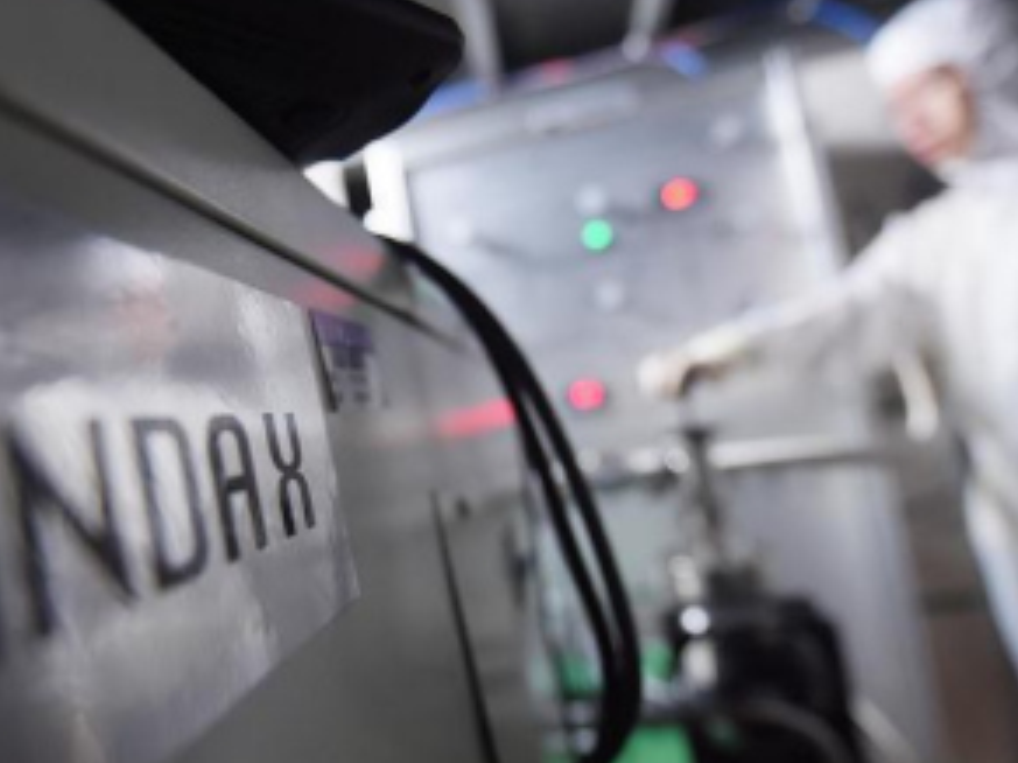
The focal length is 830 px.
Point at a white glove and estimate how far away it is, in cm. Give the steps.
Location: (697, 362)
Edge pixels: (638, 383), (753, 341)
Apparent size = √((753 − 638)² + (383 − 341)²) = 122 px
Physical size ≈ 12.5 cm
Distance = focal length × physical size / apparent size = 830 × 12.5 / 122 = 85.0 cm
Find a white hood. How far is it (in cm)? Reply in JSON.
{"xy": [998, 71], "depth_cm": 95.7}
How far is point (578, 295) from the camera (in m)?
0.744
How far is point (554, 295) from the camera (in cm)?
73.4
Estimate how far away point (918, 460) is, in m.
1.080
